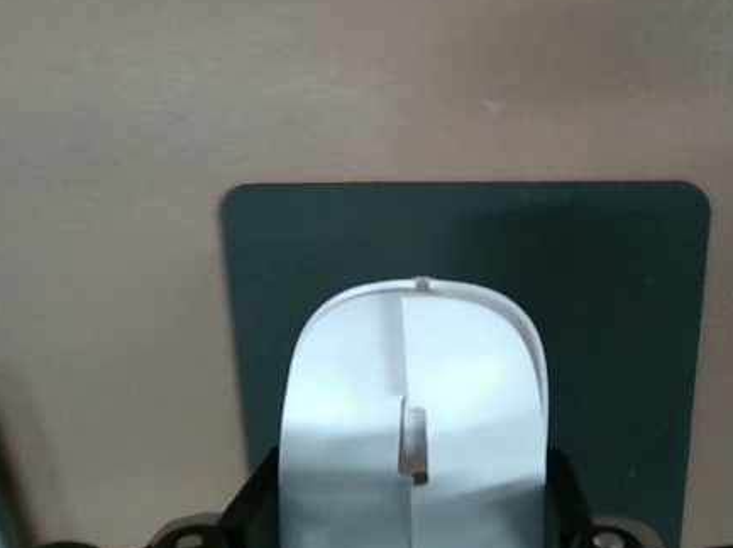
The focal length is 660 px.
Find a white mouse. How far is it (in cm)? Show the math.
Pixel: (412, 416)
Opposite edges: (280, 465), (544, 465)
Size in pixels = 544 - 280 = 264 px
Real size ≈ 5.4 cm
Distance from the camera = focal length · real size / size in pixels = 660 · 5.4 / 264 = 13.5 cm
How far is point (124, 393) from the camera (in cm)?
24.4
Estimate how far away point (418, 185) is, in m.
0.218
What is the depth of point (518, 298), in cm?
22.6
